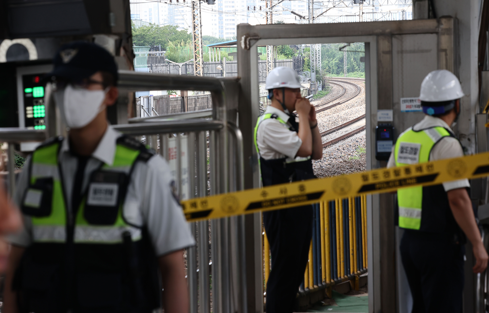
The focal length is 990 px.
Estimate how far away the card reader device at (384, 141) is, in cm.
820.3
